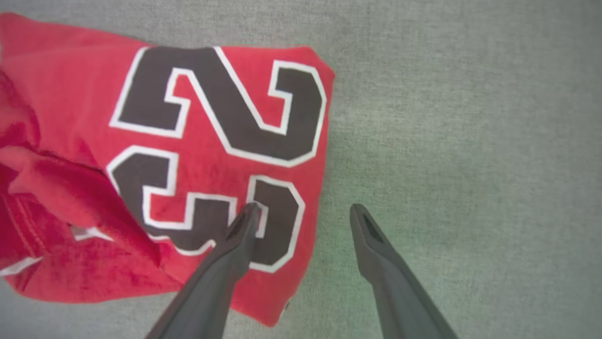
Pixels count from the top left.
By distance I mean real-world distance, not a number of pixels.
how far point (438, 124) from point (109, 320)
Around 25.2 centimeters.

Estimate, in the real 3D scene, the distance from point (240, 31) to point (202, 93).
Around 6.9 centimeters.

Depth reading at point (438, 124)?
Around 13.1 centimeters.

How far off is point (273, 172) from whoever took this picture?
Around 9.6 centimeters.

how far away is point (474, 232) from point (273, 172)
Around 12.4 centimeters.

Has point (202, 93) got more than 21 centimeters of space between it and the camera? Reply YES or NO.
NO.

